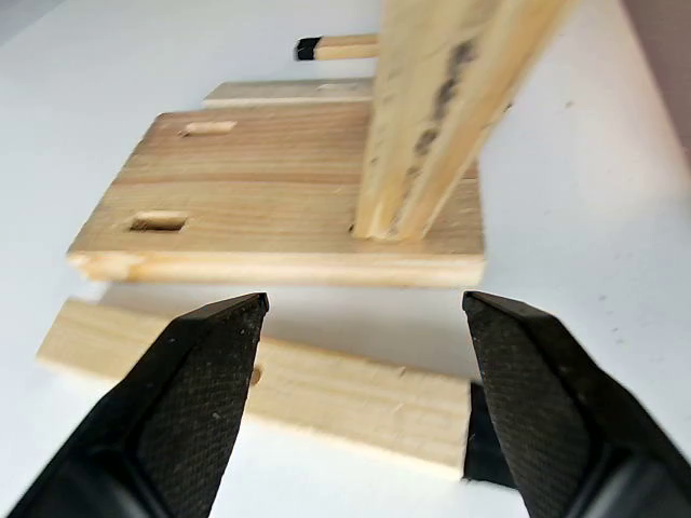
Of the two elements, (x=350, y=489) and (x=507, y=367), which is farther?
(x=350, y=489)

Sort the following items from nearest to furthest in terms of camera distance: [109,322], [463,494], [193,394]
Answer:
[193,394] < [463,494] < [109,322]

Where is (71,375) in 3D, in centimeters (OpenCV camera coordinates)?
(-14.2, 4.8, 16.4)

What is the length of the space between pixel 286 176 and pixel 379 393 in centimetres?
14.3

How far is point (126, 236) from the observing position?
19.6 centimetres

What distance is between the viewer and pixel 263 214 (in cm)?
19.3

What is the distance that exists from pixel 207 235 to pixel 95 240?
0.235 ft

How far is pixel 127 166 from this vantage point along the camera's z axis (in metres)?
0.230

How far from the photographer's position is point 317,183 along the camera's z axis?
20.1 cm

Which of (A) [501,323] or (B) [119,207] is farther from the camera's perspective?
(B) [119,207]

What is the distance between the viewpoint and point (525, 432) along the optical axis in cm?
6.7

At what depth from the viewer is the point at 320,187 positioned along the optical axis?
20.0 cm

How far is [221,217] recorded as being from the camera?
0.195 m

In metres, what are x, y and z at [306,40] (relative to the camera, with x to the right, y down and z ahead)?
(-0.049, -0.245, 0.336)

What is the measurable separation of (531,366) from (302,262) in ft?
0.429

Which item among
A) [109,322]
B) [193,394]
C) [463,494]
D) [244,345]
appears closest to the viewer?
[193,394]

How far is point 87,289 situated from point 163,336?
0.197 m

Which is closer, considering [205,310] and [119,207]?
[205,310]

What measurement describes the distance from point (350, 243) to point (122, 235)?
0.139m

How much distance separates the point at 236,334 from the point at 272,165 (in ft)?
0.525

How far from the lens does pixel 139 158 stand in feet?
0.766

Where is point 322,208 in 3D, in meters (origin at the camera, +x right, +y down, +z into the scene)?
(-0.019, -0.041, 0.191)

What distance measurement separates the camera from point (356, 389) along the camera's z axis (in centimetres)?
14.2
